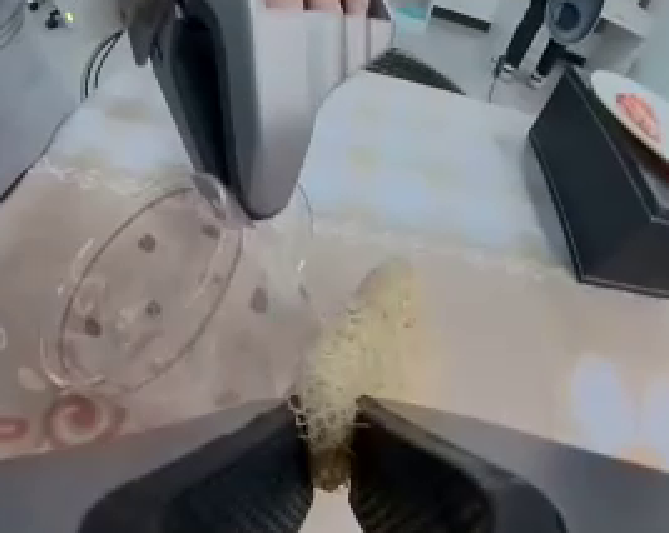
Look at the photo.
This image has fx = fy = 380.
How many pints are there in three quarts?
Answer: Six pints
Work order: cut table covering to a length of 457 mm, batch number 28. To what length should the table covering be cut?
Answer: It should be cut to 457 mm.
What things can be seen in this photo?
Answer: Gripper jaws, a pale rough-textured object, a clear container, a table covering, a box, a plate, a person's legs
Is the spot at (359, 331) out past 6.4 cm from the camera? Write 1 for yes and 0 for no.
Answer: 1
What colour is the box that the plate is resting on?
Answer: The box under the plate is black.
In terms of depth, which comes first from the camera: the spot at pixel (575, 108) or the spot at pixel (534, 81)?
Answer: spot at pixel (575, 108)
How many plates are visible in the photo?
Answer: There is one plate visible.
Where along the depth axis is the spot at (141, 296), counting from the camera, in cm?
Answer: 22
